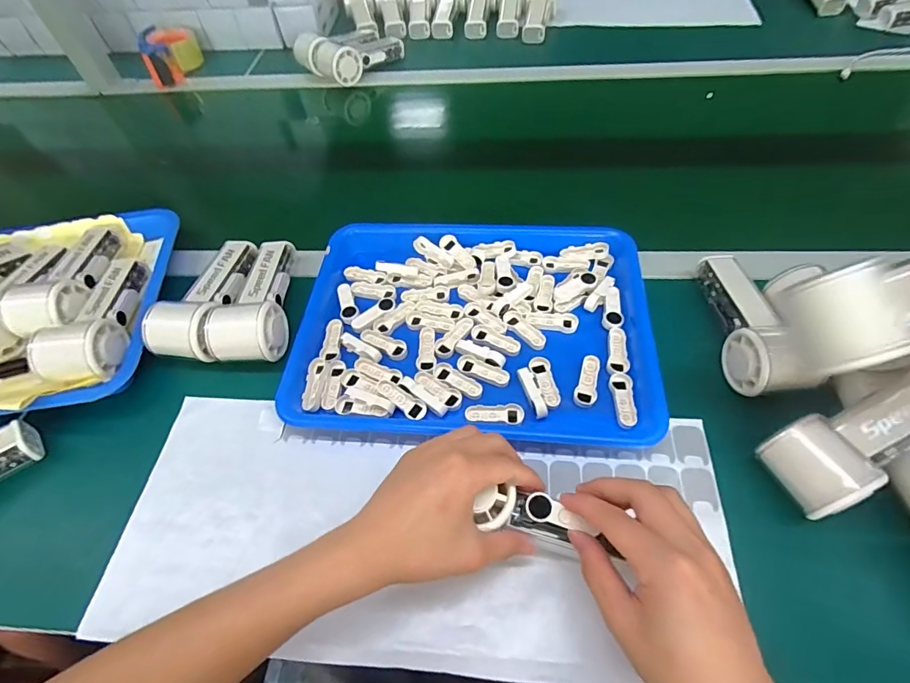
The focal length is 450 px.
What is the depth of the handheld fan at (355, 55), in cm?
79.1
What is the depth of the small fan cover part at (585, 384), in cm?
40.9
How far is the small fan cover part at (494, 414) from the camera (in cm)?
40.0
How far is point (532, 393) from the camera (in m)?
0.394
